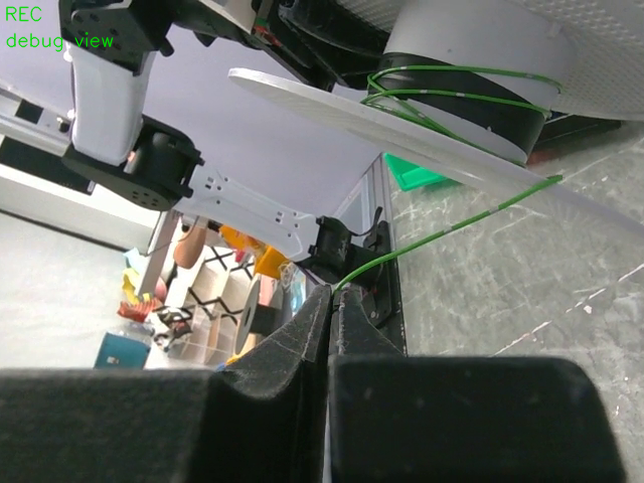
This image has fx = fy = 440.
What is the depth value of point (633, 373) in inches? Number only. 12
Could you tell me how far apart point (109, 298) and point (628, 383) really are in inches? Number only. 139
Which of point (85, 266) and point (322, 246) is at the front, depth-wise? point (322, 246)
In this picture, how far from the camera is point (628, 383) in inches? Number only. 12
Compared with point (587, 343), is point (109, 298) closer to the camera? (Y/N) N.
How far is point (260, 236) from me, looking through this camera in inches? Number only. 25
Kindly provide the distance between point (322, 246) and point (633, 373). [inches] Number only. 17
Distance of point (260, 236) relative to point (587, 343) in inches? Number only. 17
